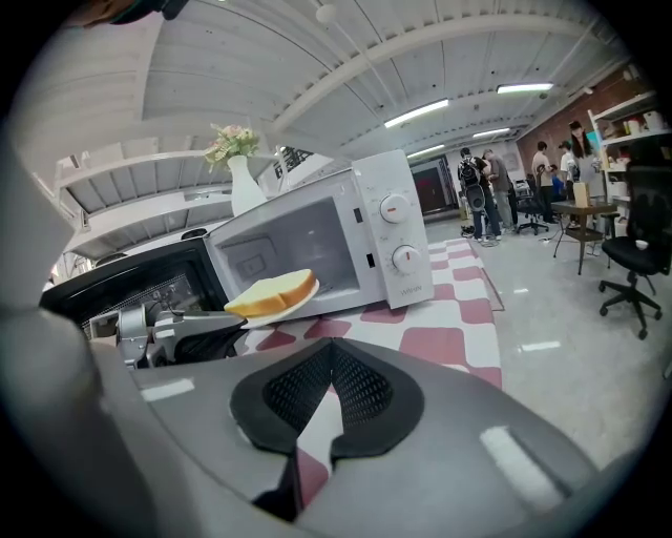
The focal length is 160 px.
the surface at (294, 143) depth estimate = 247.4 centimetres
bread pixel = (276, 292)
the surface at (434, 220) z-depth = 461.1 centimetres
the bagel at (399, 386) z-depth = not found
